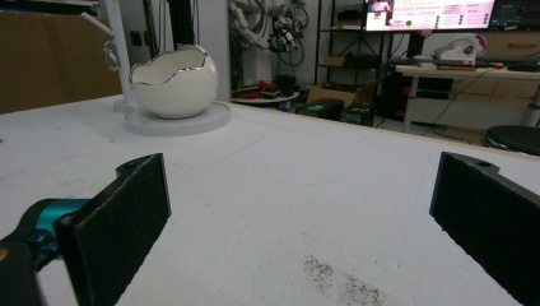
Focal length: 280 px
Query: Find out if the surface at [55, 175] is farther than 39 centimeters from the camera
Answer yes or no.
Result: No.
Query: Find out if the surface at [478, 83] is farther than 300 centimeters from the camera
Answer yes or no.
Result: No.
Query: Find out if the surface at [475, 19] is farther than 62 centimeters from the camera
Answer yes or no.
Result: Yes.
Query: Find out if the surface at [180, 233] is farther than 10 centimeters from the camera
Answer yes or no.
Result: Yes.
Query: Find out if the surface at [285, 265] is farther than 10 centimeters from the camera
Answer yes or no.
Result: Yes.
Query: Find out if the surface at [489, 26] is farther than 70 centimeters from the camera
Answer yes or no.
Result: Yes.
